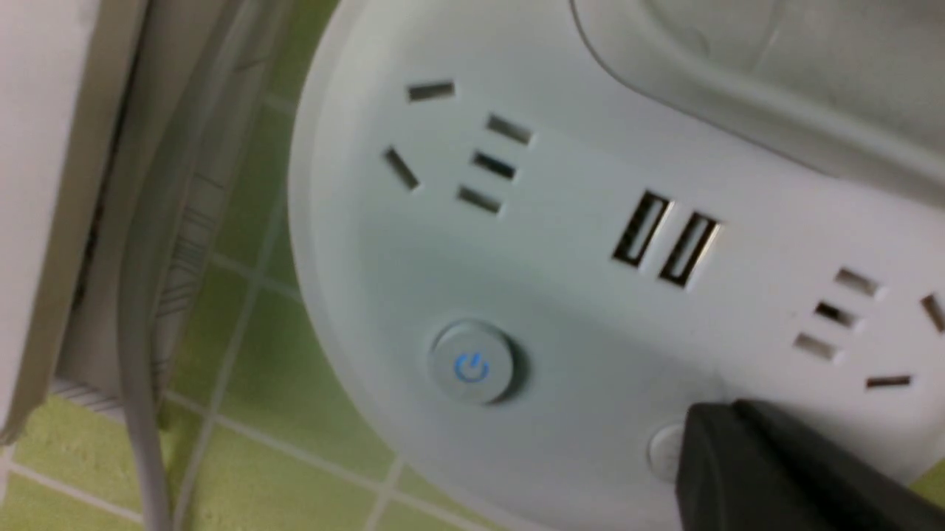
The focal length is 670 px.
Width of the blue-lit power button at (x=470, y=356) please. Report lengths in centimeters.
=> 1.5 cm
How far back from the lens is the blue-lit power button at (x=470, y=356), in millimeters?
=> 119 mm
